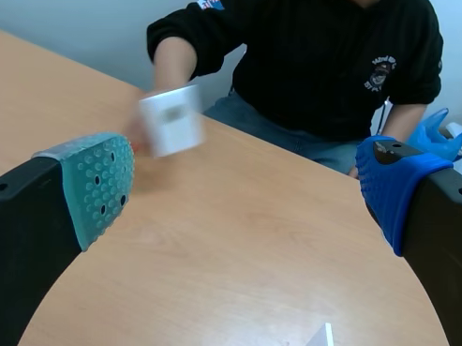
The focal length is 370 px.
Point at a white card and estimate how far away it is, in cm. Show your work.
Position in the image: (171, 113)
Edge pixels: (166, 93), (182, 150)
Span in pixels = sqrt((182 - 166)^2 + (150 - 93)^2) = 59 px
Actual span ≈ 8.0 cm
Depth = focal length * actual span / span in pixels = 370 * 8.0 / 59 = 50.2 cm
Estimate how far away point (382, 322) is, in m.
0.485
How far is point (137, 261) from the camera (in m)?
0.447
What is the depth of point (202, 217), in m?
0.525
